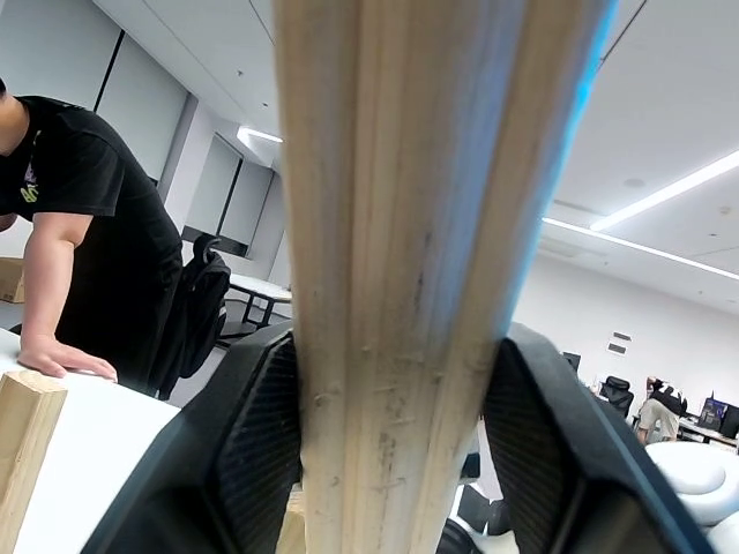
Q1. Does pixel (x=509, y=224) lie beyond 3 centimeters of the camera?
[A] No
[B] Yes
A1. B

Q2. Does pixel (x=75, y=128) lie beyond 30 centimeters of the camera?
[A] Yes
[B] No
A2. A

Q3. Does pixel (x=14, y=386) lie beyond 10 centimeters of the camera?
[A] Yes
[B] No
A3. A

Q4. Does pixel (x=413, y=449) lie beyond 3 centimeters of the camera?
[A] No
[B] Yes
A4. B

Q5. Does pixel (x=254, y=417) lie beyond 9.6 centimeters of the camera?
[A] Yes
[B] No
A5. B

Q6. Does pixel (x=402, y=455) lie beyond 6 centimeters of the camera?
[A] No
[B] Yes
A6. B

